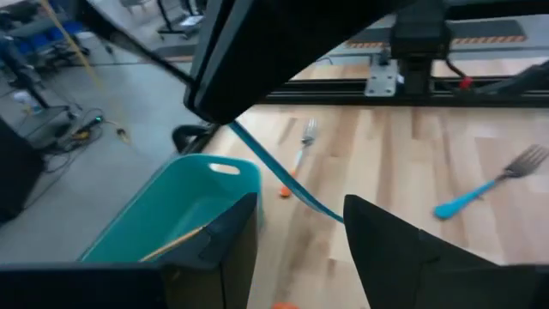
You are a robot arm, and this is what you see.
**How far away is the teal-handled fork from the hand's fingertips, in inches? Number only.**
16.3

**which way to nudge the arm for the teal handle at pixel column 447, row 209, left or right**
right

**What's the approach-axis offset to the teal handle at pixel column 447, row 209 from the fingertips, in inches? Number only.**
7.8

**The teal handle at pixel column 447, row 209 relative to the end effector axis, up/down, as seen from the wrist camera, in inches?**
down: 4.7

